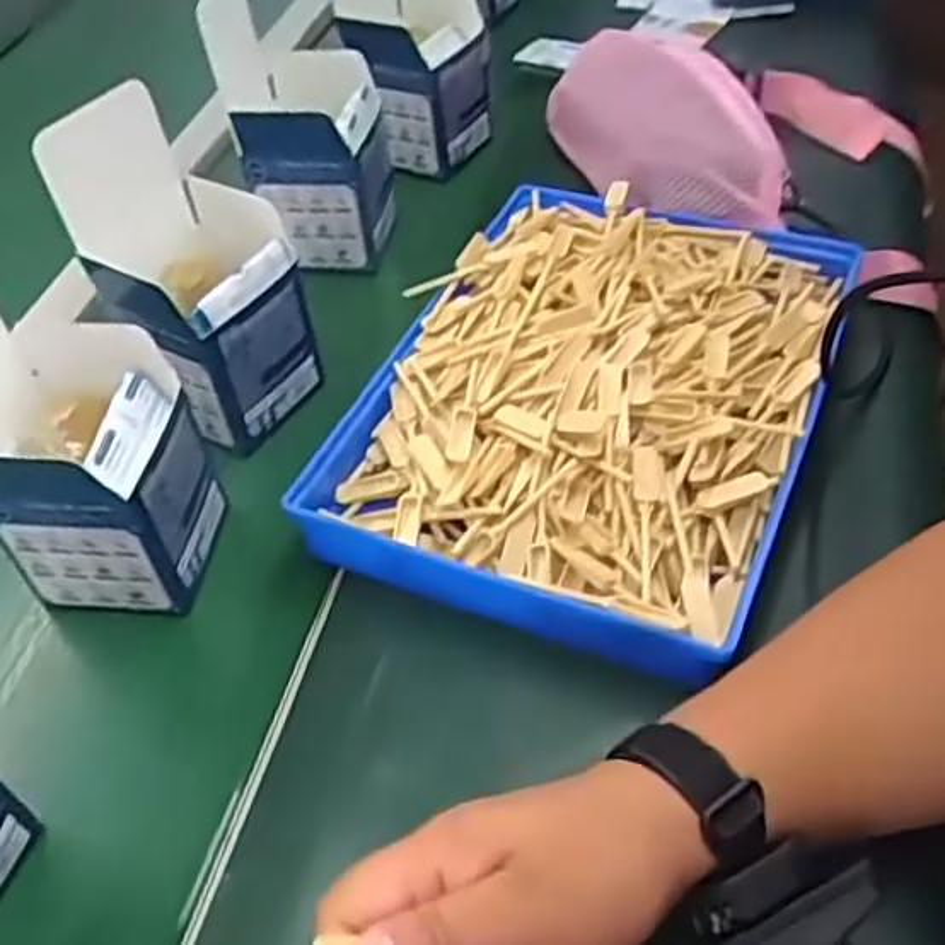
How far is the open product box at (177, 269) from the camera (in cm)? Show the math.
Opposite edges: (75, 111), (302, 403)
Real size ~ 20.8 cm
Size in pixels = sqrt((302 - 75)**2 + (403 - 111)**2) = 370 px
Focal length ~ 990 px
Depth = focal length * real size / size in pixels = 990 * 20.8 / 370 = 55.7 cm
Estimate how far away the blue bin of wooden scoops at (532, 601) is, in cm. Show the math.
Opposite edges: (283, 496), (739, 647)
Real size ~ 27.2 cm
Size in pixels = sqrt((739 - 283)**2 + (647 - 496)**2) = 480 px
Depth = focal length * real size / size in pixels = 990 * 27.2 / 480 = 56.1 cm
